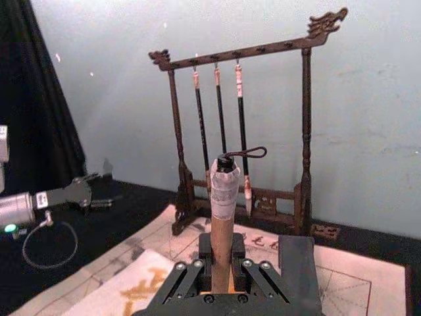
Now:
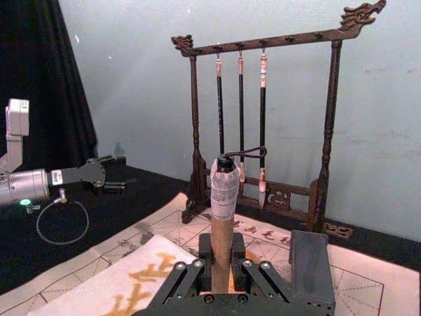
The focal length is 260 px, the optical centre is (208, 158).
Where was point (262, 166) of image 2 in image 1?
[246, 173]
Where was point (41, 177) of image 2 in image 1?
[25, 201]
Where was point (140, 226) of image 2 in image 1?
[130, 242]
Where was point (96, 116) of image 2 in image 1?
[81, 133]
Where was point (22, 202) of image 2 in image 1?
[6, 228]
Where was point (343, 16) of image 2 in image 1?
[309, 25]
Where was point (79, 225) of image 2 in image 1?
[68, 246]
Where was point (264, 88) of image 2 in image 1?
[241, 98]
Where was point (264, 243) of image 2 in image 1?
[254, 249]
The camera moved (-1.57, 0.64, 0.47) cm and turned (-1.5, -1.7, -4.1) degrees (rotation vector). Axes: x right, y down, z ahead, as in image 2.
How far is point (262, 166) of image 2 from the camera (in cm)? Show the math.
In image 1: (246, 173)
Lens distortion: small
With the camera's turn undone = (246, 173) rotated by (1.5, 1.7, 4.1) degrees = (253, 169)
Shift in x = 253 − 262 = -9 px, too small to triangulate
Depth ≈ 44.9 cm
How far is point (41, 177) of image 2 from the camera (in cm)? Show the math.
In image 1: (25, 201)
Lens distortion: small
With the camera's turn undone = (25, 201) rotated by (1.5, 1.7, 4.1) degrees = (35, 181)
Shift in x = 35 − 41 = -6 px, too small to triangulate
Depth ≈ 44.3 cm
